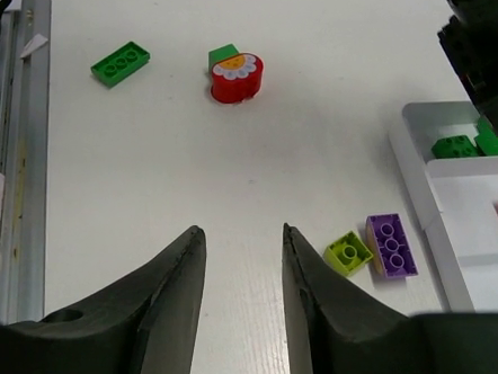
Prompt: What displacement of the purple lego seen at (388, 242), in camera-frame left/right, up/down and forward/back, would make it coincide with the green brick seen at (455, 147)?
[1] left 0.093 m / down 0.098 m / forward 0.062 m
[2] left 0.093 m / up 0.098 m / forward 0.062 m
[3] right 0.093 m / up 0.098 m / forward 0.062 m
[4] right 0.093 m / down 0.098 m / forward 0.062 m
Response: [3]

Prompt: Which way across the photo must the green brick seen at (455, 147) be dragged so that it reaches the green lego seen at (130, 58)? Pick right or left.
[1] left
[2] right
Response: [1]

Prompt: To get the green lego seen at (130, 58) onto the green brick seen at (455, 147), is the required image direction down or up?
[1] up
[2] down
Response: [2]

